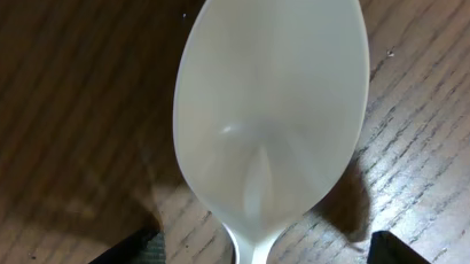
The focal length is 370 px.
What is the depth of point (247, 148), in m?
0.082
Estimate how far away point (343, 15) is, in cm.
7.2
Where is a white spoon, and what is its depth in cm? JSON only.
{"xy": [273, 84], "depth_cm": 7.7}
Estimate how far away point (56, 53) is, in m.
0.073
